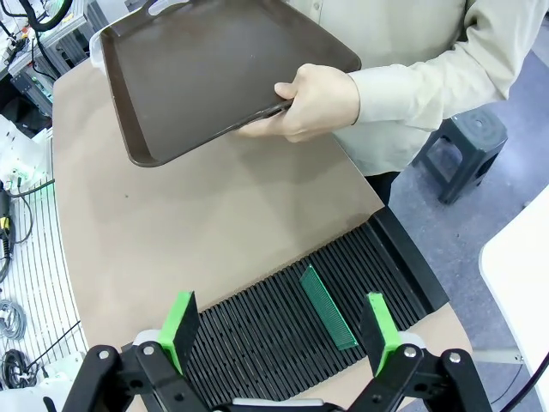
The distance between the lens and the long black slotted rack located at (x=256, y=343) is 0.43 metres.
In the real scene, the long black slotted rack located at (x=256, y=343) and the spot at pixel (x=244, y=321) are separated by 0.04 metres, point to point.
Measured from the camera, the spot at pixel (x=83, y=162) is 0.63 metres away.
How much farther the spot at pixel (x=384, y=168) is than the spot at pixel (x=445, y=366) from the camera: 0.55 metres.
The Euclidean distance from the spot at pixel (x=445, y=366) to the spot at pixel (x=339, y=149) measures 0.51 metres.
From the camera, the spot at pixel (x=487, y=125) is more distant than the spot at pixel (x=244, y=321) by 0.65 metres.
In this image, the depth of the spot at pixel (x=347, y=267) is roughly 0.46 metres.
